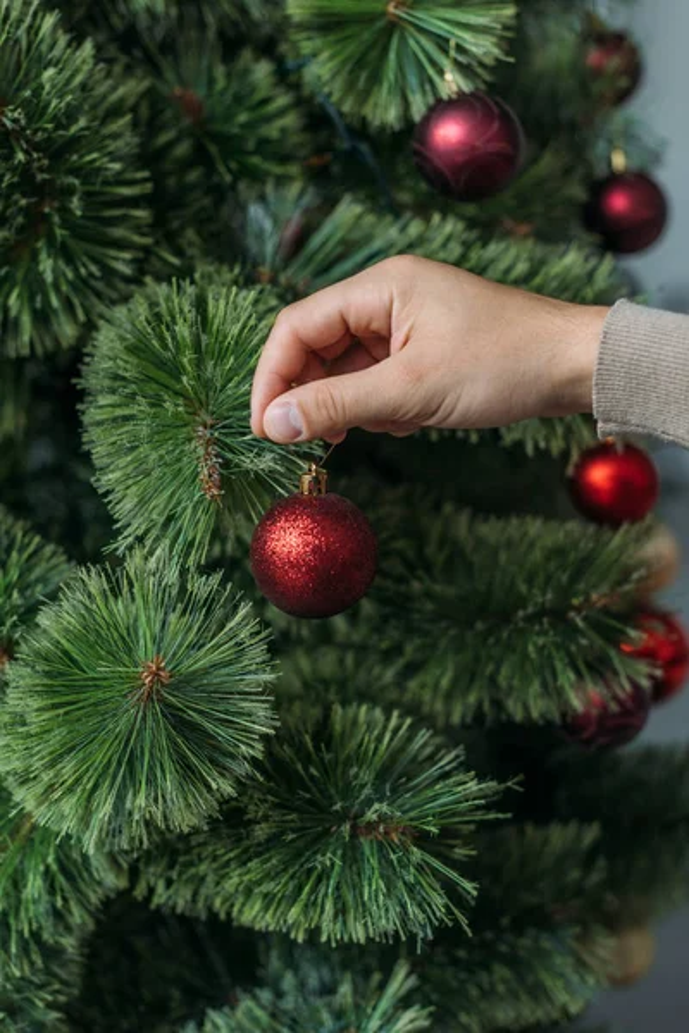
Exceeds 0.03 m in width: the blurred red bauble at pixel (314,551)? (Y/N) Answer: Y
